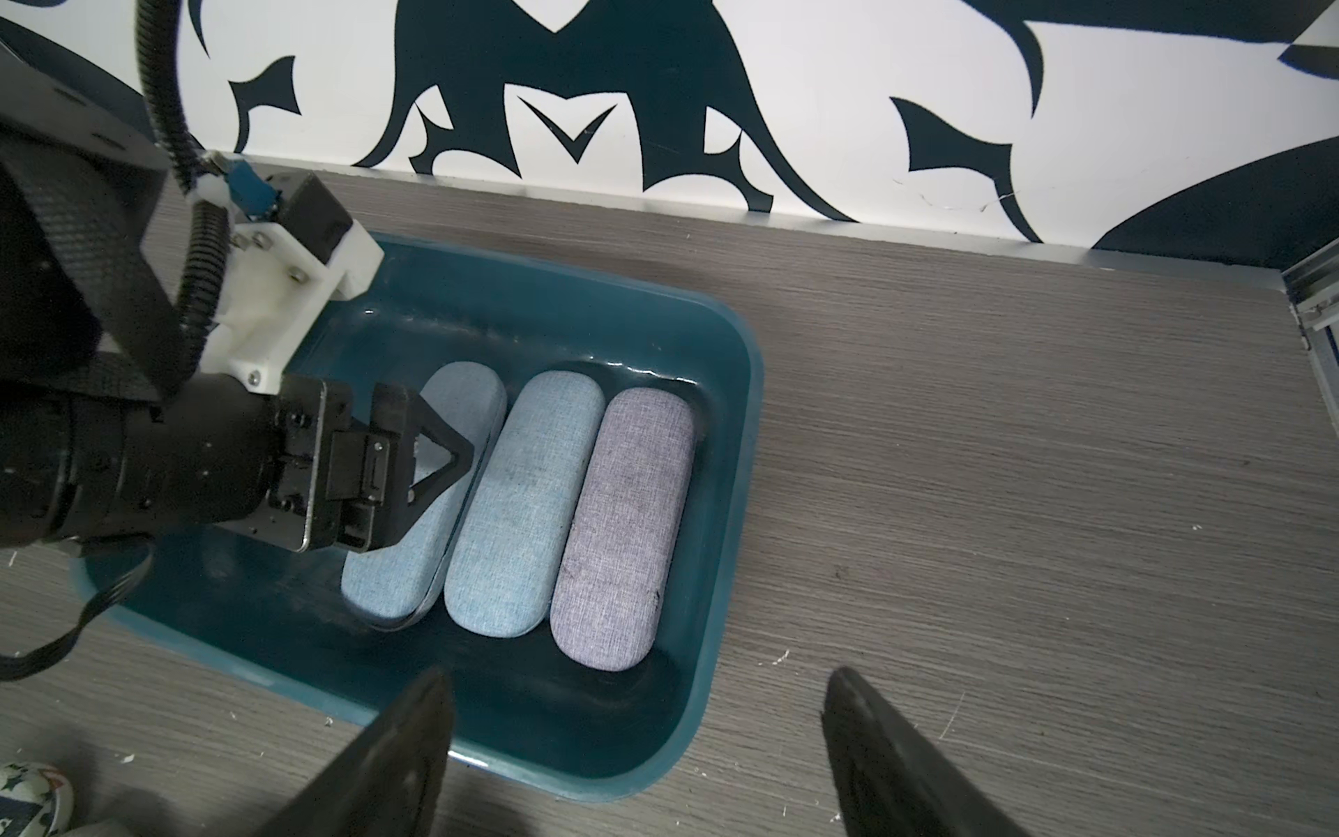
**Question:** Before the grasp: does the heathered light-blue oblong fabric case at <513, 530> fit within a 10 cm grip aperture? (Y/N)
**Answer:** Y.

